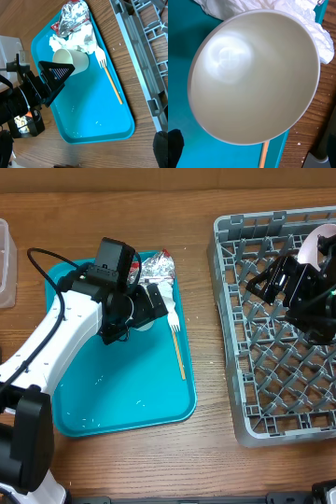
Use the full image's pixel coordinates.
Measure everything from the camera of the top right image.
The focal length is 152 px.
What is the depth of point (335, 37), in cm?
20.2
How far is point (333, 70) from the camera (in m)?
0.221
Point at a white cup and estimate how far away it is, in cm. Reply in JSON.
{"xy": [255, 79], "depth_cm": 13.1}
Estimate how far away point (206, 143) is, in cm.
17.8
